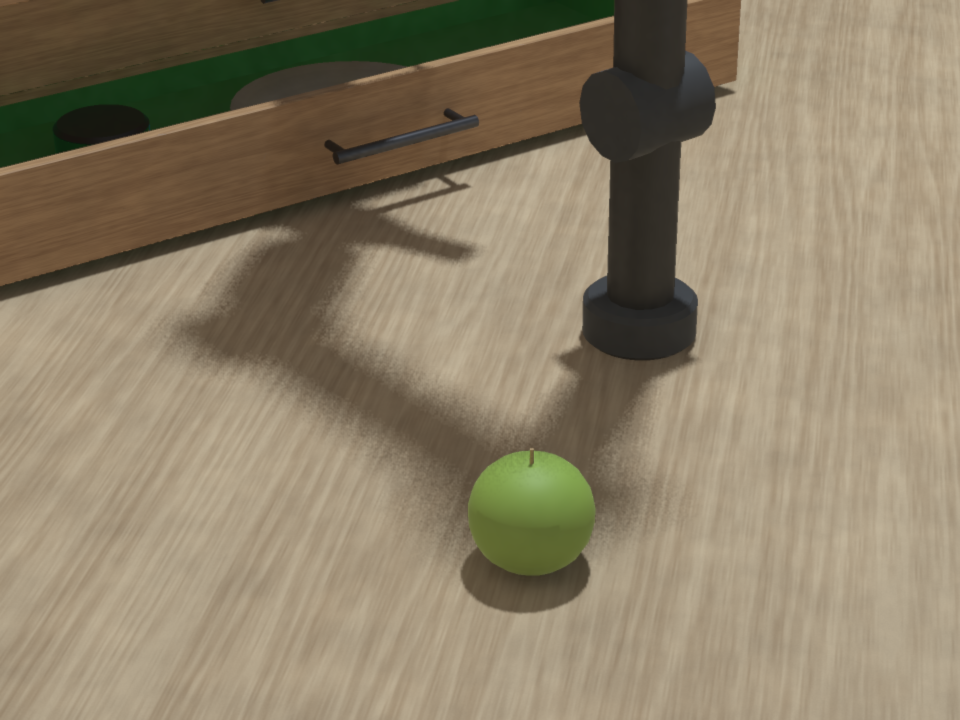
Q: what is the distance from camera to the point at (822, 437) minus the distance to the point at (308, 621)
No need to be exact.
A: About 17cm.
Q: The point at (670, 211) vs the point at (473, 534), which is nearer the lens?
A: The point at (473, 534).
Q: Between the point at (123, 336) and the point at (503, 515), which is further from where the shot was taken?
A: The point at (123, 336).
Q: From the camera, how far is the point at (947, 619)? No need to be exact.
A: About 115cm.
